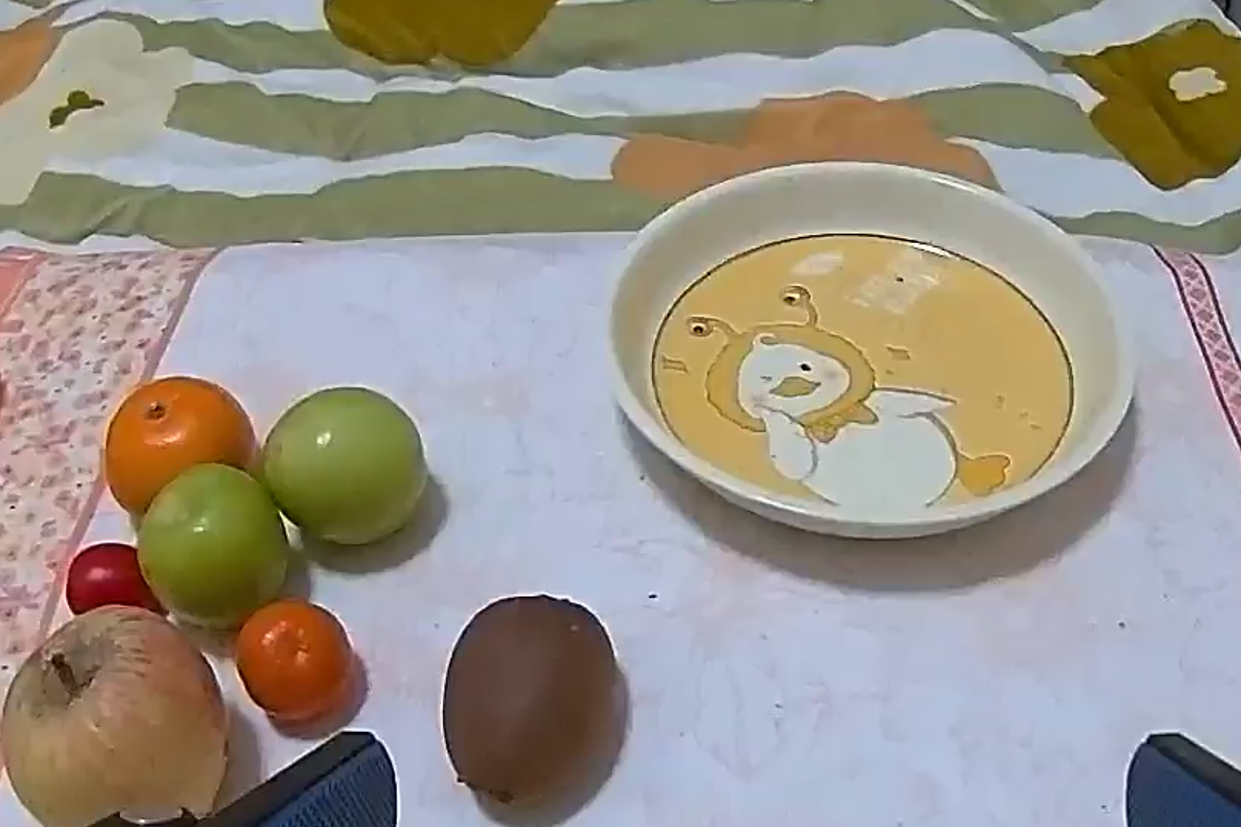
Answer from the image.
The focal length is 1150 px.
If the apple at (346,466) and the kiwi were packed into a tray keeping their left-to-right order from the photo, which end would the kiwi go in, right or left?
Right
Sliding the kiwi straight sideways in the image until it meets the apple, which direction would it travel: right or left?
Left
